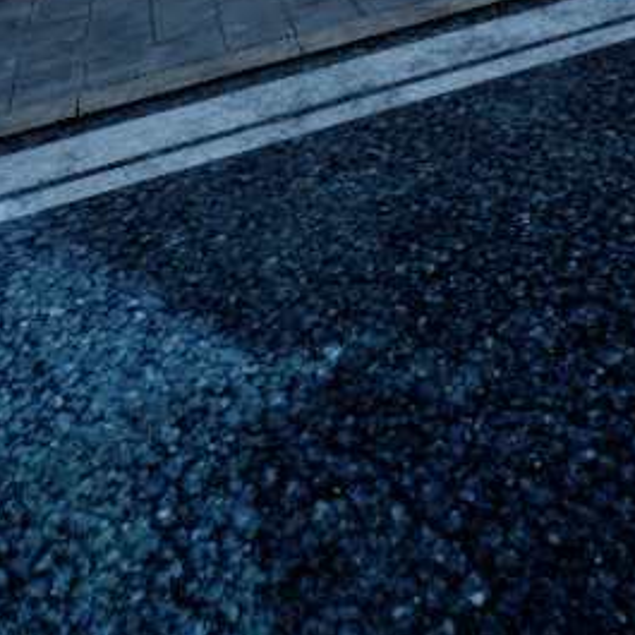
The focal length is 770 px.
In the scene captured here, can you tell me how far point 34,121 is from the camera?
4.36 metres

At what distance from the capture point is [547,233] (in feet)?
9.07

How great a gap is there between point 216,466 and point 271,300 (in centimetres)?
69

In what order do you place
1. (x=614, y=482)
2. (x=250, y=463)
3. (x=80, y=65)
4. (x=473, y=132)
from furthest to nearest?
(x=80, y=65), (x=473, y=132), (x=250, y=463), (x=614, y=482)

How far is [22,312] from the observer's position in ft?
10.5

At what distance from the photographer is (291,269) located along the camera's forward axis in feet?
9.78

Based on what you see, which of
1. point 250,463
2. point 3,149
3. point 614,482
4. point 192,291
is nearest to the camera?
point 614,482

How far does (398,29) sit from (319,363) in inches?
99.2

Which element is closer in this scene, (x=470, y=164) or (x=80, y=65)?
(x=470, y=164)

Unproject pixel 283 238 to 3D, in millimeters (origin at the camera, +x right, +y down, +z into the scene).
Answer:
(-115, -332, 3132)

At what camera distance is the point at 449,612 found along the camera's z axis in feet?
6.28

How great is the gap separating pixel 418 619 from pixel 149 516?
2.77 feet

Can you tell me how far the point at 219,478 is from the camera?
238 cm

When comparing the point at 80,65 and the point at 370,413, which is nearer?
the point at 370,413

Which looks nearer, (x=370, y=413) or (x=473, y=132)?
(x=370, y=413)

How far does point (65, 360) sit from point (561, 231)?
6.03 ft

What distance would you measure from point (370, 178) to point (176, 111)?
1433 millimetres

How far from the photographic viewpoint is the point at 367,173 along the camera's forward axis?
3.32 m

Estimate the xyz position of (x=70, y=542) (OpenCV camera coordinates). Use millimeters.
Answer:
(-653, 604, 2368)

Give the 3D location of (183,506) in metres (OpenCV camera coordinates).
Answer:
(-0.35, 0.52, 2.35)

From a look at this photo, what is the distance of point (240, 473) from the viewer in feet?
7.79

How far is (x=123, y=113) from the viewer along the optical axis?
4309 mm

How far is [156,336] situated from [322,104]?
63.2 inches
